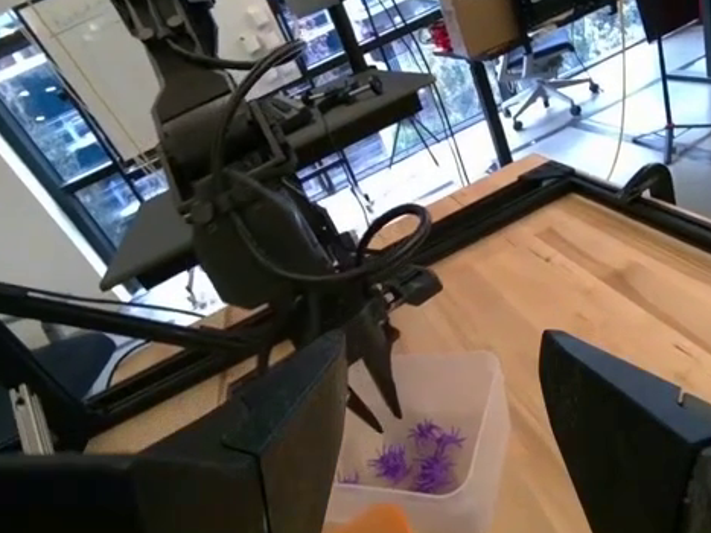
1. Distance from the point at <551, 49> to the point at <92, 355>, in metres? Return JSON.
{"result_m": 3.016}
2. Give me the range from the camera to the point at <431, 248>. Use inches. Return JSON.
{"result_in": 26.4}
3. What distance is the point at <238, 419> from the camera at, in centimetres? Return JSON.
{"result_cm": 6.8}
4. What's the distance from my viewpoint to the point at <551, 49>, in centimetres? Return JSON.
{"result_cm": 303.7}
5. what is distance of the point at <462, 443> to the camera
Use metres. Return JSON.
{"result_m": 0.399}
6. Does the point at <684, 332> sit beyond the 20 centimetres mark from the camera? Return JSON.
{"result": true}
